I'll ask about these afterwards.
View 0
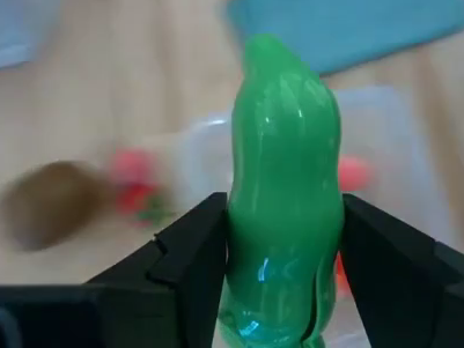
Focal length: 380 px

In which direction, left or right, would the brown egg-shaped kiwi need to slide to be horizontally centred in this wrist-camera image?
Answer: right
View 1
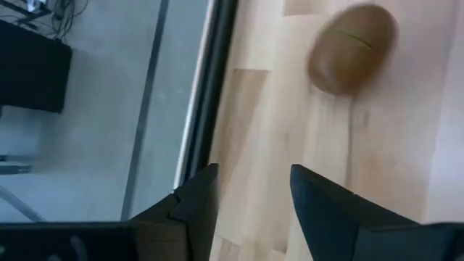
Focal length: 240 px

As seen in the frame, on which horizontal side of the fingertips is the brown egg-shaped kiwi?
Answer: right
